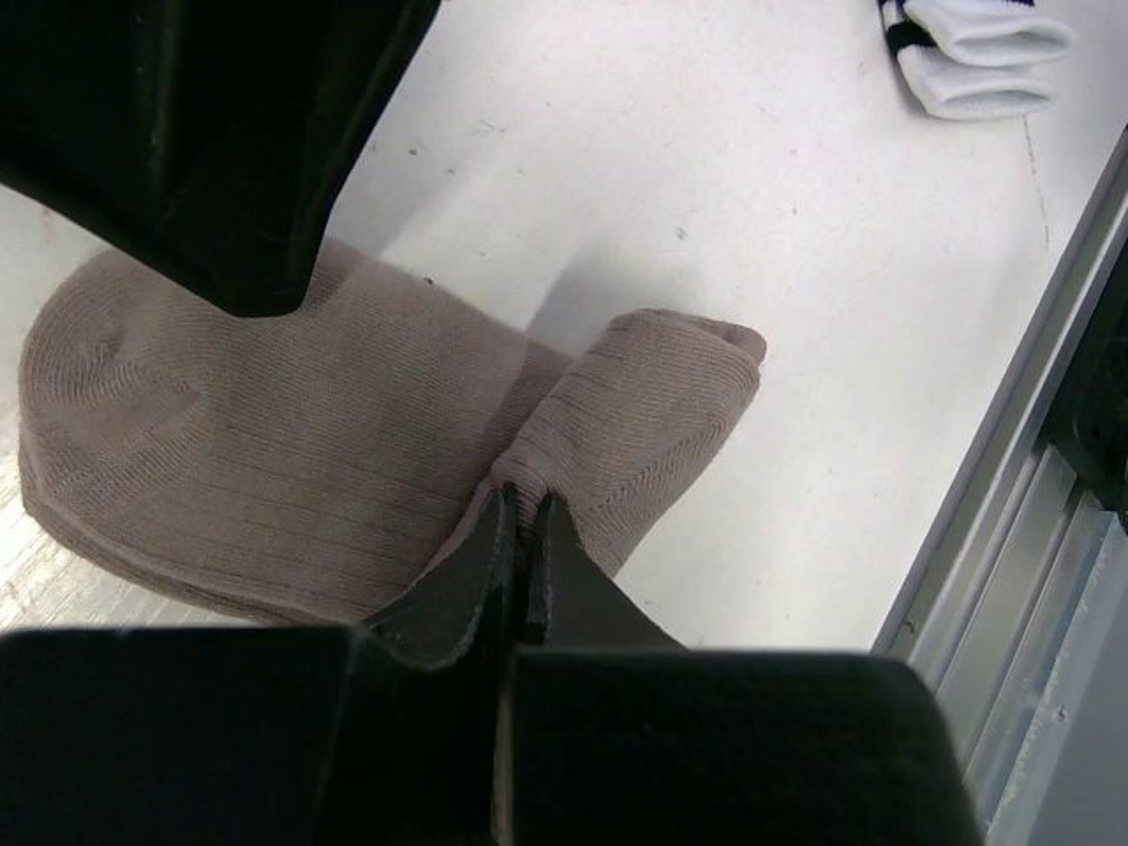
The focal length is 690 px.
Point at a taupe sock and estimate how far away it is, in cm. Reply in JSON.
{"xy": [275, 467], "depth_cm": 14.2}
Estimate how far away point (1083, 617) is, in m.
0.265
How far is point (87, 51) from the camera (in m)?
0.076
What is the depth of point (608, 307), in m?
0.187
